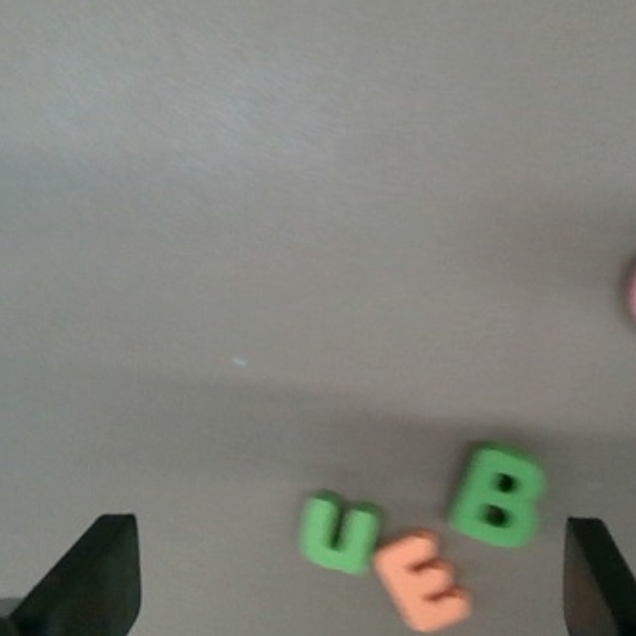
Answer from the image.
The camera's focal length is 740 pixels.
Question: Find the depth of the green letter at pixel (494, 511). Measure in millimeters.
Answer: 246 mm

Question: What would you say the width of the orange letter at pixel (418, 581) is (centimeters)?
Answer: 2 cm

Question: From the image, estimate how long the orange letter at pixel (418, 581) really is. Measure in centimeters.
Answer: 3 cm

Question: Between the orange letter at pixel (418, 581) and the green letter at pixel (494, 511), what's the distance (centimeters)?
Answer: 4 cm

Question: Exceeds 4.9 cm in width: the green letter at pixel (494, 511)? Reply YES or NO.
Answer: NO

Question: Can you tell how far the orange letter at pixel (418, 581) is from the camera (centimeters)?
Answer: 25 cm

